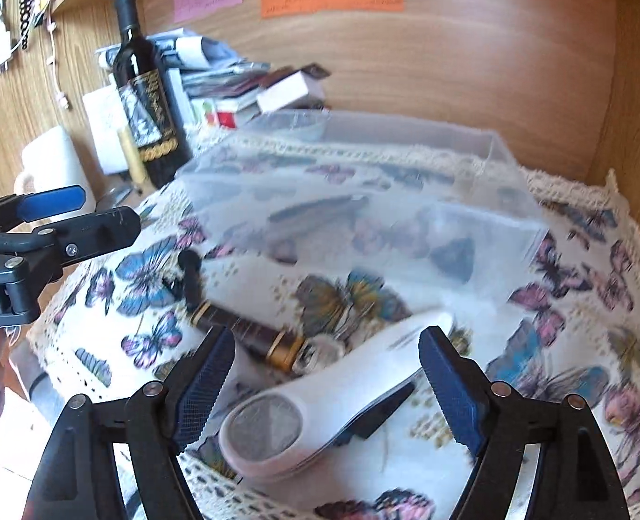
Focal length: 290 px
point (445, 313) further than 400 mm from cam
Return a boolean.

False

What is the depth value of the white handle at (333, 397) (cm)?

I'd estimate 12.1 cm.

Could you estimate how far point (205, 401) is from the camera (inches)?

It's roughly 3.2 in from the lens.

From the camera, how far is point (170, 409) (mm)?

Looks like 64 mm.

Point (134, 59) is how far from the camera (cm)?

Approximately 23.1 cm.

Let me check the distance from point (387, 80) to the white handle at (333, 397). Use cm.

Roughly 39.0 cm.

